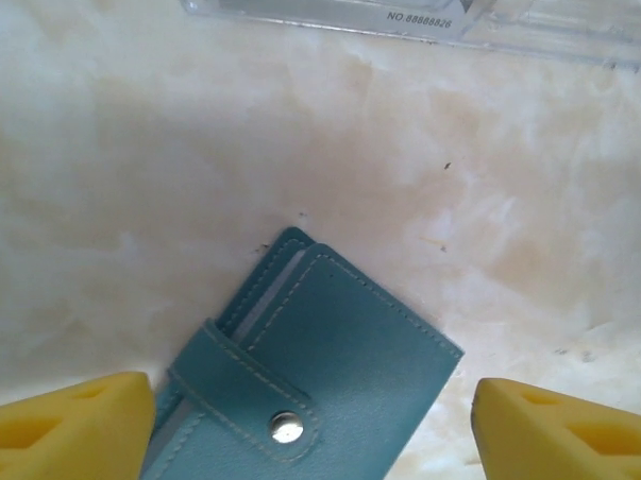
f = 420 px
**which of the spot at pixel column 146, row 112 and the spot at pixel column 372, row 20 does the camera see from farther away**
The spot at pixel column 372, row 20 sits farther back.

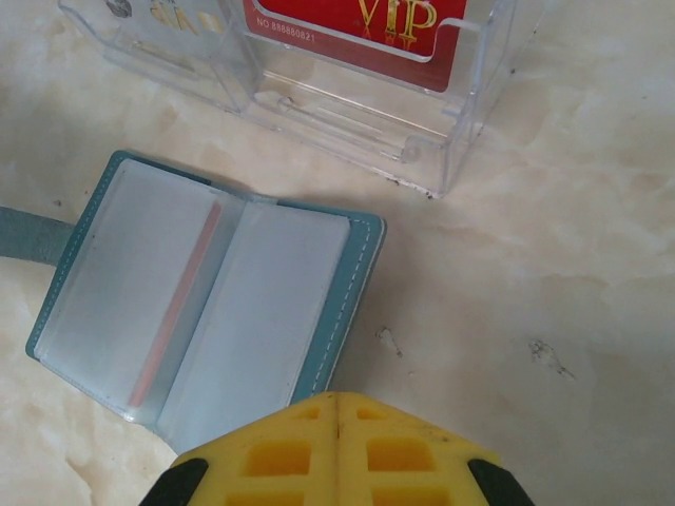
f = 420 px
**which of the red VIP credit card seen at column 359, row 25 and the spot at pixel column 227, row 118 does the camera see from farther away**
The spot at pixel column 227, row 118 sits farther back.

